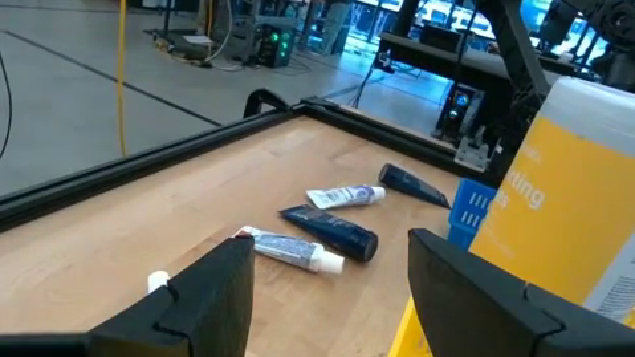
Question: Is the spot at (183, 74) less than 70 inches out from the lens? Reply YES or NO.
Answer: NO

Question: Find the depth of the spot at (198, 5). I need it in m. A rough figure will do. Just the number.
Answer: 5.03

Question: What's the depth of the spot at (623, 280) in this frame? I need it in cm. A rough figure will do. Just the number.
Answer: 28

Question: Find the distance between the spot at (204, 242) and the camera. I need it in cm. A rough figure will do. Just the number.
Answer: 38

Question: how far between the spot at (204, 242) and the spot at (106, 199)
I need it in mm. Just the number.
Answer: 105

